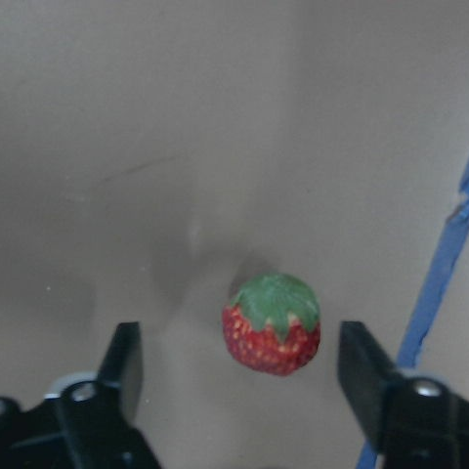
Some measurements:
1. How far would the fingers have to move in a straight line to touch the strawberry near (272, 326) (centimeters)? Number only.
2.7
